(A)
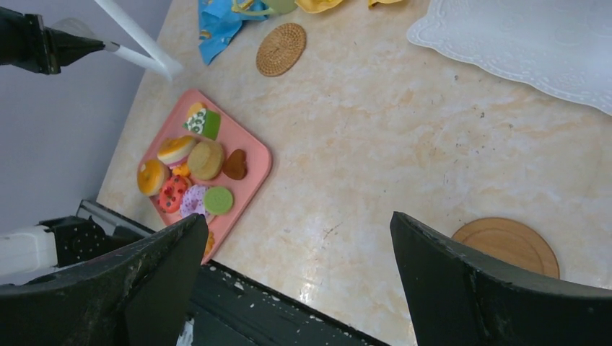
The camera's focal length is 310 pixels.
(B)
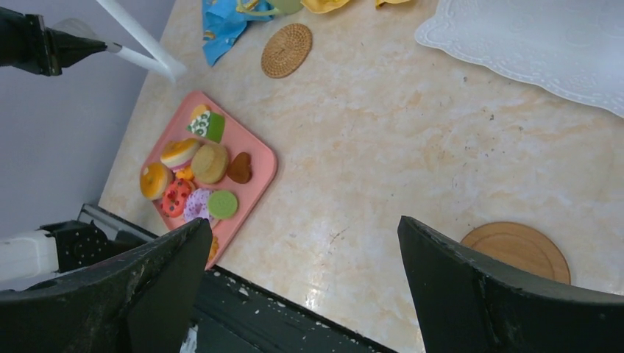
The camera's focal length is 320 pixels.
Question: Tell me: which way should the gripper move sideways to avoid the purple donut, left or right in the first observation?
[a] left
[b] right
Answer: b

